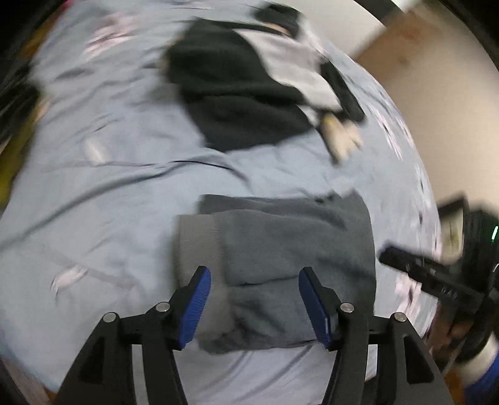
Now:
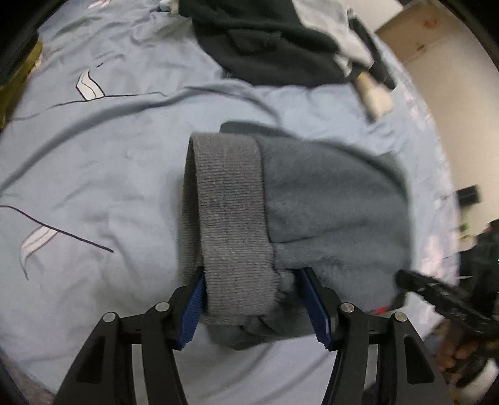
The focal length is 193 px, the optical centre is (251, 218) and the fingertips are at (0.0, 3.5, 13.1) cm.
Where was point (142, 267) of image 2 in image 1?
[151, 297]
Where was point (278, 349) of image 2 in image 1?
[252, 356]
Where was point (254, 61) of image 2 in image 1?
[229, 125]
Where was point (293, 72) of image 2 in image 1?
[264, 131]
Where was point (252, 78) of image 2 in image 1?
[227, 142]
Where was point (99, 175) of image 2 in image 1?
[114, 232]
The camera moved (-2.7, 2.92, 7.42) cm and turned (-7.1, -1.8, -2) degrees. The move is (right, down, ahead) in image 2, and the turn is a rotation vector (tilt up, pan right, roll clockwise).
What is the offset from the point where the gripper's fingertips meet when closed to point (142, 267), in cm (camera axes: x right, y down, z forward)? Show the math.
In image 1: (151, 297)
Lens distortion: too large to triangulate
Depth ≈ 14.1 cm
Right of the camera ≈ -9.3 cm
Down from the camera ≈ 4.2 cm
From the fingertips = (right, down, depth) − fingertips = (-9.3, 4.2, 14.1) − (0.0, 3.5, 13.1) = (-9.3, 0.7, 1.0) cm
Would the fingertips close on that exact spot? no
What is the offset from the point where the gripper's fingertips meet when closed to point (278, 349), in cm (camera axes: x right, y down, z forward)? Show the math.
In image 1: (252, 356)
Lens distortion: too large to triangulate
Depth ≈ 15.9 cm
Right of the camera ≈ 2.7 cm
Down from the camera ≈ 13.2 cm
From the fingertips = (right, down, depth) − fingertips = (2.7, 13.2, 15.9) − (0.0, 3.5, 13.1) = (2.7, 9.7, 2.8) cm
Would the fingertips close on that exact spot? no
